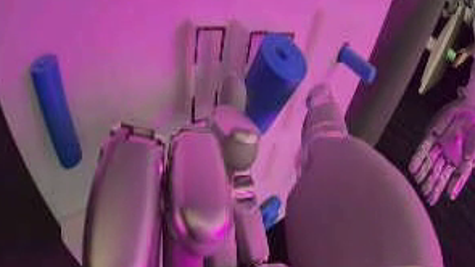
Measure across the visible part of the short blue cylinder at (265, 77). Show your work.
Physical size ≈ 2.9 cm
Edges: (248, 69), (293, 91)
Size in the image = √((293 − 248)² + (91 − 69)²) = 50 px
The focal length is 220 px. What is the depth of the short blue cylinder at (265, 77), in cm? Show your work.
Distance from the camera = focal length × physical size ÷ size in the image = 220 × 2.9 ÷ 50 = 12.8 cm
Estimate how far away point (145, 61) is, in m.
0.10
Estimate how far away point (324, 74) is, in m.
0.21
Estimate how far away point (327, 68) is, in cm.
21.3
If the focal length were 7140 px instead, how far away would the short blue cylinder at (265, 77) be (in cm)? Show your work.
Distance from the camera = focal length × physical size ÷ size in the image = 7140 × 2.9 ÷ 50 = 414.1 cm
